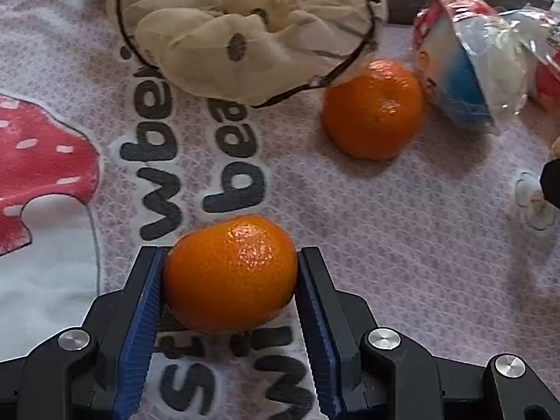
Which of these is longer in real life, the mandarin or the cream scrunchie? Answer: The cream scrunchie.
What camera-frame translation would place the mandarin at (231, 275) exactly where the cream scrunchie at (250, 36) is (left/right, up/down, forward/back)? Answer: 0.6 centimetres to the right, 6.9 centimetres up and 3.8 centimetres forward.
